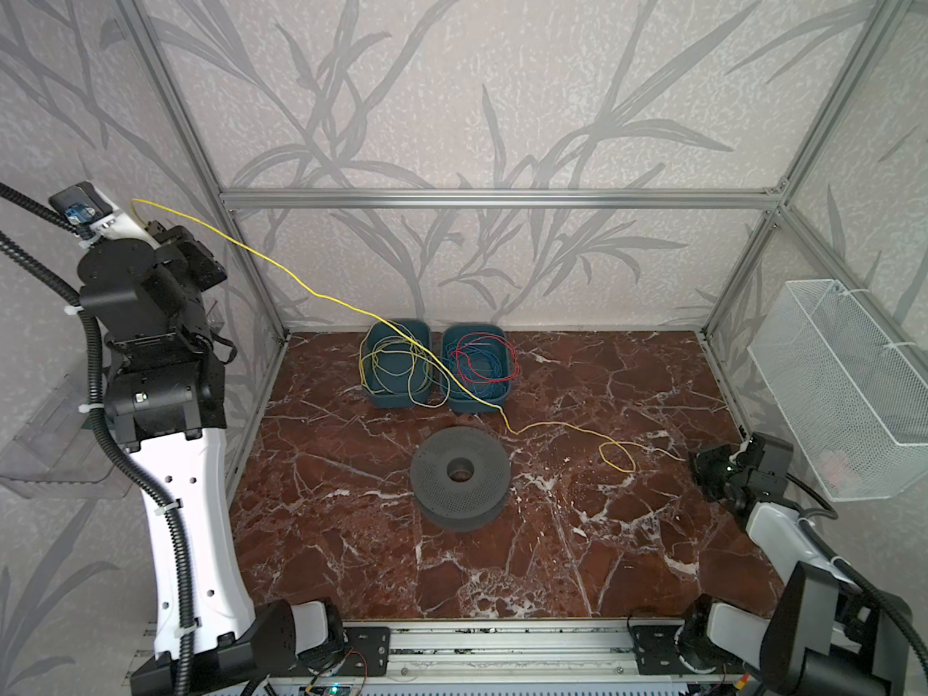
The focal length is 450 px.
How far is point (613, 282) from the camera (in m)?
1.17
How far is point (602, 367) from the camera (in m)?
1.16
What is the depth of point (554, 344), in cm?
121.6
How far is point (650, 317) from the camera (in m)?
1.27
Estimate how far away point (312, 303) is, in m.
1.21
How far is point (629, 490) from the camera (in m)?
0.95
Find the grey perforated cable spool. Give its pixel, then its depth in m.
(460, 475), 0.960 m
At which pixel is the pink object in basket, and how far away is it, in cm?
(832, 463), 74.7 cm
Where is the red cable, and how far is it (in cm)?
(461, 354), 106.3 cm
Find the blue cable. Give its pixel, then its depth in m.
(480, 366), 1.165 m
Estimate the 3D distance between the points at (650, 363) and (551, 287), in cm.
32.3
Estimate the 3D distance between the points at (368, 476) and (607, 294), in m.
0.76
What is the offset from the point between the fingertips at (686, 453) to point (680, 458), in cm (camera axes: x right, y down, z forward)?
-1.7, 0.9, -1.1
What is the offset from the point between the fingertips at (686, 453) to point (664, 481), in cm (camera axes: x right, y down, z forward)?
-1.9, 6.9, 5.7
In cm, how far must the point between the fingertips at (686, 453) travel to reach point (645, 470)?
10.2
